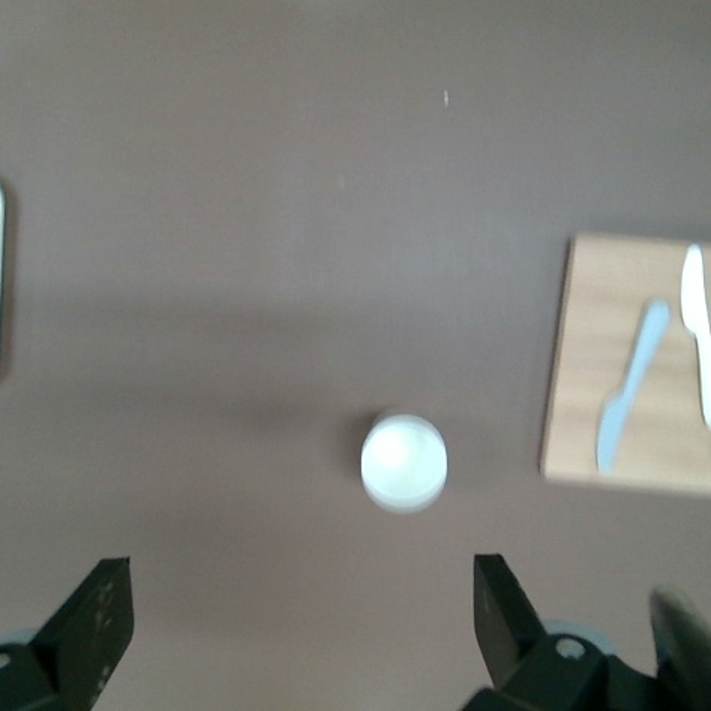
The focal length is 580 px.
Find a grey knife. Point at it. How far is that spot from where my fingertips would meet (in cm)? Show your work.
Where the fingertips would meet: pixel (302, 564), depth ≈ 16.4 cm
Grey knife: pixel (656, 317), depth ≈ 55.8 cm
Forward = object depth − fingertip depth = 55.8 − 16.4 = 39.4 cm
Right of the fingertips ≈ 31.6 cm
Down from the fingertips ≈ -9.5 cm
Distance = √(forward² + right² + down²) = √(39.4² + 31.6² + (-9.5)²) = 51.4 cm
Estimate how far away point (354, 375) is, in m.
0.59
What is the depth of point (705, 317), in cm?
55.9
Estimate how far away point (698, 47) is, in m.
0.54
